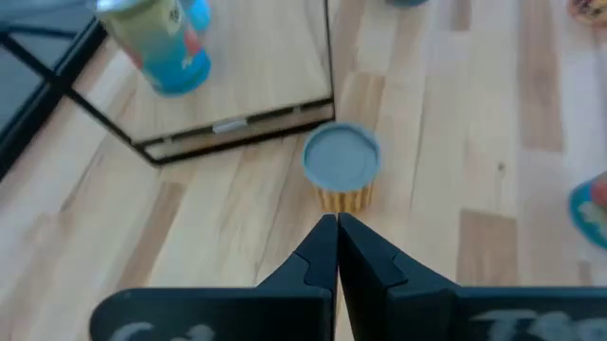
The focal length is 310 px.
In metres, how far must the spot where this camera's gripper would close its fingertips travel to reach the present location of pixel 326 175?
0.142

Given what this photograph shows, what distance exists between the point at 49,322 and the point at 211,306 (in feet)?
1.136

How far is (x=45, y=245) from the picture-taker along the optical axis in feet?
1.018

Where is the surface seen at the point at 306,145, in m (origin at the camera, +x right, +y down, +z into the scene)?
(0.000, -0.024, 0.259)

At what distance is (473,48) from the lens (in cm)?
35.7

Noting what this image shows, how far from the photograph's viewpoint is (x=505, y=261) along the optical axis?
254mm

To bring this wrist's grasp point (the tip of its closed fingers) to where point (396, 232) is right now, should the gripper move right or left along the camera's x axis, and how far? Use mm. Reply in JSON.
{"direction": "right", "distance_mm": 71}

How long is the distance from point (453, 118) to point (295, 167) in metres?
0.173

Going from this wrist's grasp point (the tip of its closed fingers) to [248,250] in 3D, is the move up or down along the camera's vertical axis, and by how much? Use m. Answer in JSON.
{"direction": "down", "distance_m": 0.052}

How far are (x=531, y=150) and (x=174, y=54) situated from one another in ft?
1.139

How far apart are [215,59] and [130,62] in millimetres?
165

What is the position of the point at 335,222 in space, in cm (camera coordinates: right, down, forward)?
(0.9, 1.5, 9.8)

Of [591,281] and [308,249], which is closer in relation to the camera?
[308,249]

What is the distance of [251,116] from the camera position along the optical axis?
29.8 cm

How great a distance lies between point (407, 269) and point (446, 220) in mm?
236

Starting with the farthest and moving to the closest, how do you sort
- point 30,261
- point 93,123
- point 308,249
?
point 93,123 → point 30,261 → point 308,249

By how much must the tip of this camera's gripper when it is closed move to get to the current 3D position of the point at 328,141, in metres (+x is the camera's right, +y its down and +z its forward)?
(0.009, -0.046, 0.154)

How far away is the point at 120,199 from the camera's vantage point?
1.065 ft

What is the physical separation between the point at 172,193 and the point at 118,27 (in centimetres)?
15.8

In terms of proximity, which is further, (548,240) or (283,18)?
(283,18)

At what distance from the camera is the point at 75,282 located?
289 mm

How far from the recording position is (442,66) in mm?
351

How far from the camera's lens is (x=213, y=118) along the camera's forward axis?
0.301m

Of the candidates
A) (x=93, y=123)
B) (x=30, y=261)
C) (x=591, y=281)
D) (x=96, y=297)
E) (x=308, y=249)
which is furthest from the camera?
(x=93, y=123)

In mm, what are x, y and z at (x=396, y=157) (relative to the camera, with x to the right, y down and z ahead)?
(91, -16, 310)

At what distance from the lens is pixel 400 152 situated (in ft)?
1.023

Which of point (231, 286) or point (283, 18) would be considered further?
point (283, 18)
